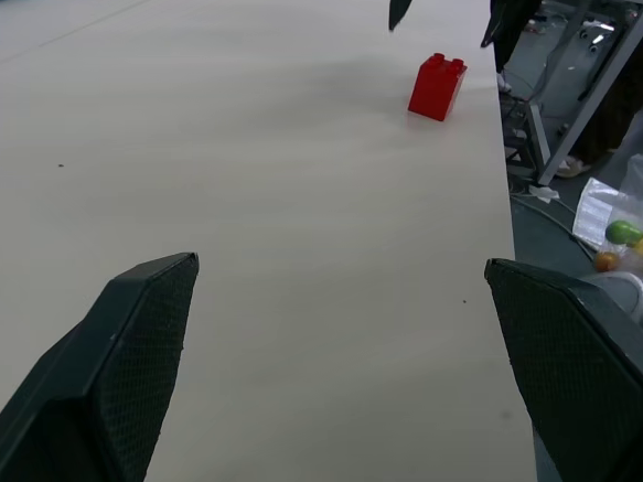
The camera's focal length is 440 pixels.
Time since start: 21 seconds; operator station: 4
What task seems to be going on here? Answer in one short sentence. The gripper seems to be getting ready to pick up a red block from the table.
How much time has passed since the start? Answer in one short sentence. 21 seconds have passed since the start.
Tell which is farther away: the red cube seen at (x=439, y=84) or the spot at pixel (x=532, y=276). The red cube seen at (x=439, y=84).
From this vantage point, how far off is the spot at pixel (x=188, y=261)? 9.6 centimetres.
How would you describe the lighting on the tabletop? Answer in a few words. Fairly even, with soft shadows
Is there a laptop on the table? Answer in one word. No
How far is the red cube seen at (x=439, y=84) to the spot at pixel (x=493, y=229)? 13.9 centimetres.
